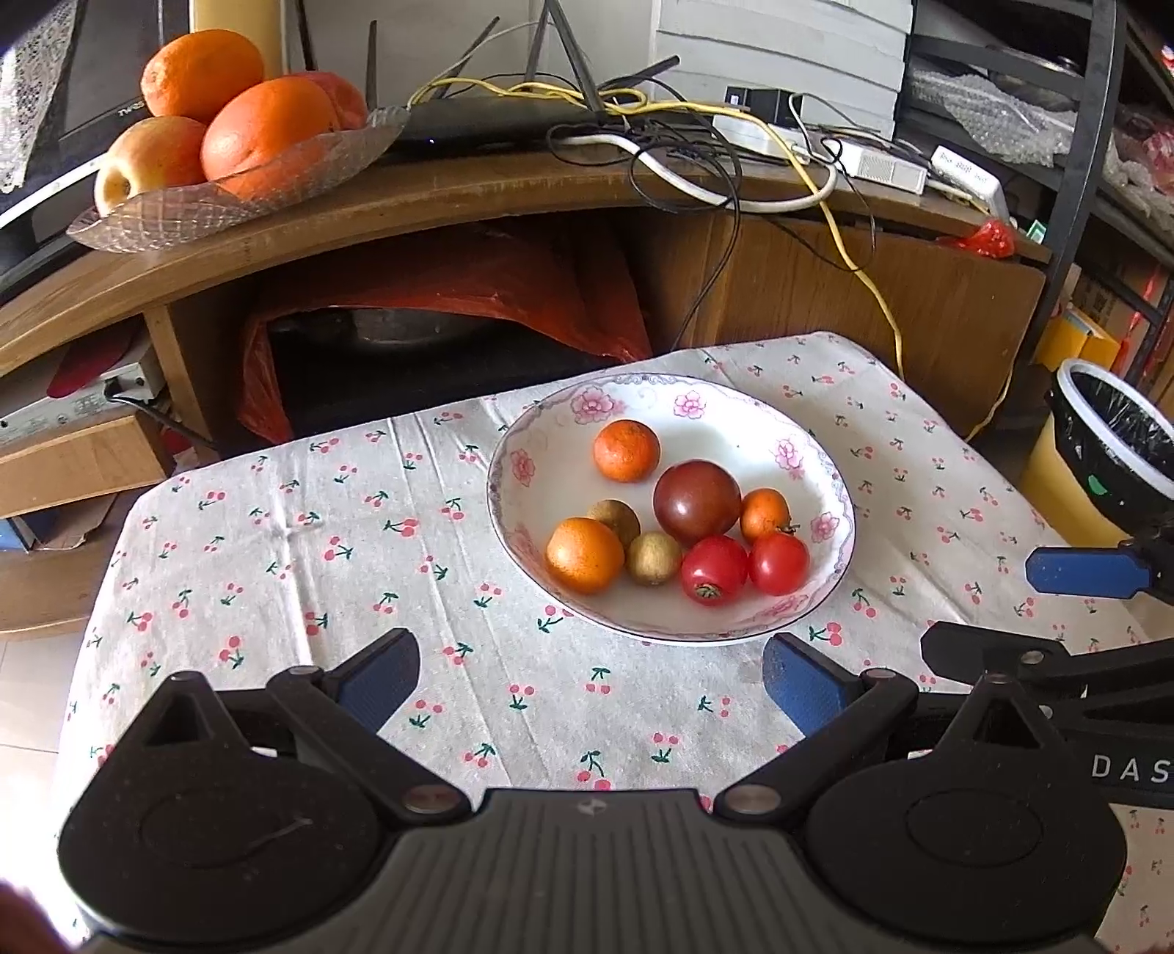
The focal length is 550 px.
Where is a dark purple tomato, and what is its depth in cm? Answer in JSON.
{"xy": [696, 502], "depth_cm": 24.5}
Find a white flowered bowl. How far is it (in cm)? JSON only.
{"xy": [734, 411], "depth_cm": 31.4}
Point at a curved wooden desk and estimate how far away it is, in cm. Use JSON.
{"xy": [440, 220], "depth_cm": 28.3}
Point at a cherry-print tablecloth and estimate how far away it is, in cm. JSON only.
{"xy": [330, 543], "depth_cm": 25.6}
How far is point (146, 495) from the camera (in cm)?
26.5
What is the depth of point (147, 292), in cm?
21.9
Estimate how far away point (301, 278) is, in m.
0.365
